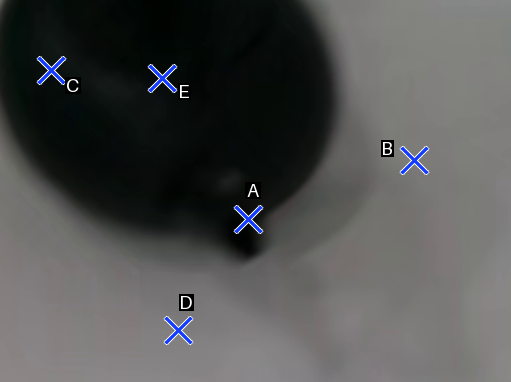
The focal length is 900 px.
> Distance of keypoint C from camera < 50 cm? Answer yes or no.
yes
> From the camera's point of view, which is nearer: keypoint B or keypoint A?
It's keypoint A.
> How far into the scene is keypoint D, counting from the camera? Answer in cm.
32 cm or so.
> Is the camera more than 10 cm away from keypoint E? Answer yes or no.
yes
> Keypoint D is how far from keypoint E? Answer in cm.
Approximately 9 cm.
